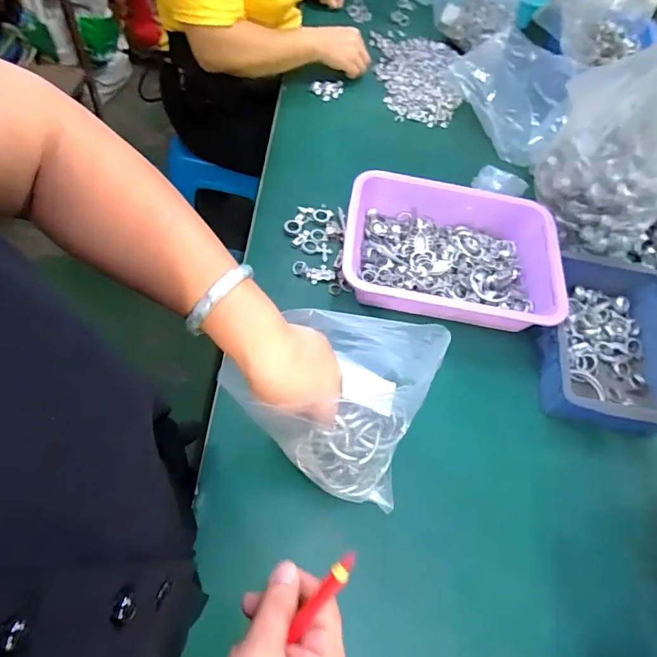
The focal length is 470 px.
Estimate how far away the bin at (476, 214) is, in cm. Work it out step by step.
Endpoints: (345, 233), (564, 273)
Actual span ≈ 32.5 cm
Span in pixels = √((564 - 345)² + (273 - 233)²) = 223 px
Depth = focal length × actual span / span in pixels = 470 × 32.5 / 223 = 68.5 cm
